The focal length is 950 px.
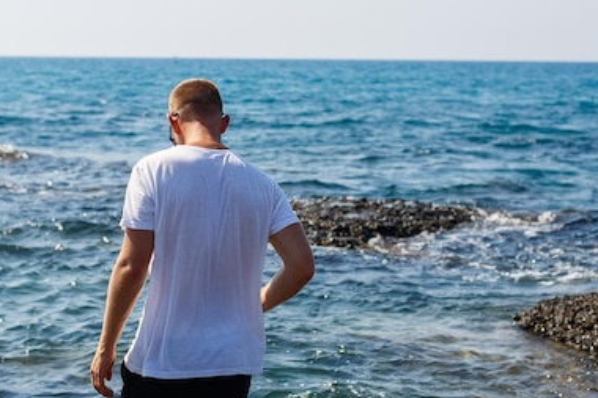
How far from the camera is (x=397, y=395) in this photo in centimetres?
880

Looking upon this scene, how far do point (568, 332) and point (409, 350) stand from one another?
1733mm

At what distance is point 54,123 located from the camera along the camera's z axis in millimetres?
39701

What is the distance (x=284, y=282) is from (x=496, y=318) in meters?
7.37

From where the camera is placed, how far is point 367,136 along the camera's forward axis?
35.9 meters

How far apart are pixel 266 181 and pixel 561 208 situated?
16.5 meters

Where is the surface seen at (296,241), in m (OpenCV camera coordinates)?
(-0.01, 0.20, 4.49)

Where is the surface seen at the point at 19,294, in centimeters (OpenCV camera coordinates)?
(-362, 125, 1225)

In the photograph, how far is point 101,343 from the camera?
14.8 ft

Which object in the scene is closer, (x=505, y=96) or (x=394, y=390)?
(x=394, y=390)

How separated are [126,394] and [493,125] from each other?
37.9 metres

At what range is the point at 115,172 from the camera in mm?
24801

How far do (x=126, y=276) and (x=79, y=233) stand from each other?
12398 mm

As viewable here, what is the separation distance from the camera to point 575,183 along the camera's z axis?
2377 cm

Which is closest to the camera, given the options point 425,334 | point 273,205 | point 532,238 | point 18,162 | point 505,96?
point 273,205

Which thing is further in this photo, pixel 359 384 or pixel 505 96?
pixel 505 96

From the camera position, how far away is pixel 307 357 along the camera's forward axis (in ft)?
32.7

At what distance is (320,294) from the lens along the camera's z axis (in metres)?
12.5

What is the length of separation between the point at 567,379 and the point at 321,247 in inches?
261

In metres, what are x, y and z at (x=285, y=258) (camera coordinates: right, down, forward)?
(-0.06, 0.28, 4.55)

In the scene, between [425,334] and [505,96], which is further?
[505,96]

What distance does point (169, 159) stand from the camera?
4225mm

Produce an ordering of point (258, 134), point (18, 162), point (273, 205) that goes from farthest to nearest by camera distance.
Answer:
point (258, 134), point (18, 162), point (273, 205)
